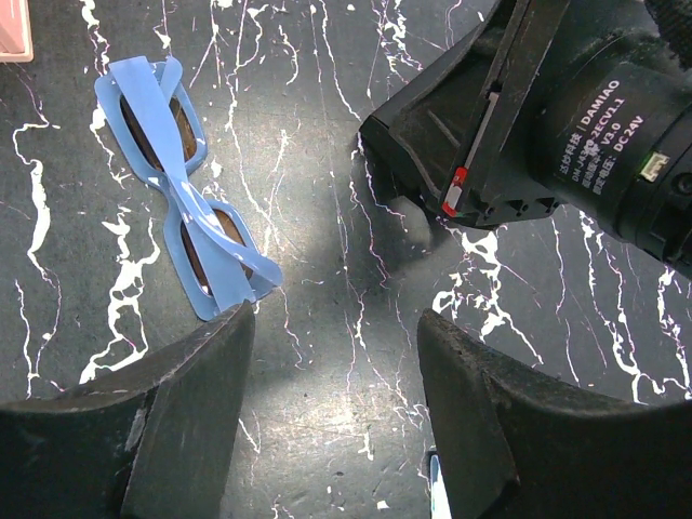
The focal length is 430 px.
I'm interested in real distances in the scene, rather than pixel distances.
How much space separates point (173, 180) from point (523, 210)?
16.3 centimetres

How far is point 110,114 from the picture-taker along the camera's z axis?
22.7 cm

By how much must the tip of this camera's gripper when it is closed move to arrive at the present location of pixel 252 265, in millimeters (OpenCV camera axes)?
(-42, -17, 69)

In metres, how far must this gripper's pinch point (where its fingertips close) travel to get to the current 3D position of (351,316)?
0.108

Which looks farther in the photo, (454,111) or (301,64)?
(301,64)

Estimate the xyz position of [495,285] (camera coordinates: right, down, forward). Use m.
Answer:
(0.106, 0.016, 0.286)

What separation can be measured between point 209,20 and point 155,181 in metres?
0.108

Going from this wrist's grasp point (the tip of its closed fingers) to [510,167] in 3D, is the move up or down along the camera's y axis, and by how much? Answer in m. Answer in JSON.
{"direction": "up", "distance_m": 0.053}

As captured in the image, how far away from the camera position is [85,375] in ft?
0.703

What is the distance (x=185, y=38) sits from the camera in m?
0.251

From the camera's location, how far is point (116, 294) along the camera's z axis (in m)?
0.223

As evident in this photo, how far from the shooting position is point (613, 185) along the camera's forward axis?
0.126 meters

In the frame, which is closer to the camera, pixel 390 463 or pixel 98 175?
pixel 98 175

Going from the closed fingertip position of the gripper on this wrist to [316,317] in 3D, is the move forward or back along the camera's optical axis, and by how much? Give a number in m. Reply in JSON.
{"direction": "forward", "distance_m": 0.101}

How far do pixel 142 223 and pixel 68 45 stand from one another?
108 millimetres

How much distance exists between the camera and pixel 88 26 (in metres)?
0.237

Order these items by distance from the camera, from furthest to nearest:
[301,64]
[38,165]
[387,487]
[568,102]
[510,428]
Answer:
[301,64], [387,487], [38,165], [568,102], [510,428]

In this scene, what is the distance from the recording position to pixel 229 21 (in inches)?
10.22

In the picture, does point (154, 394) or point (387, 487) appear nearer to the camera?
point (154, 394)

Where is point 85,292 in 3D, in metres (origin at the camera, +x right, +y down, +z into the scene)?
(-0.132, 0.016, 0.219)

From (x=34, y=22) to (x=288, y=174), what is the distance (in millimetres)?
159

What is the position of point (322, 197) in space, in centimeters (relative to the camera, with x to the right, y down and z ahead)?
(-1.0, -4.0, 26.1)

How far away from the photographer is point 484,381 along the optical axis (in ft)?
0.270

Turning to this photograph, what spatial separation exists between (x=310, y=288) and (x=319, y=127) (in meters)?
0.101

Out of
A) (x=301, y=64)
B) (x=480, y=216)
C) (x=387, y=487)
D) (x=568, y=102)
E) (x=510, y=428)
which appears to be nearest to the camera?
(x=510, y=428)

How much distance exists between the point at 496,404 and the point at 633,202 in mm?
87

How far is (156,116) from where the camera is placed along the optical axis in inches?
8.52
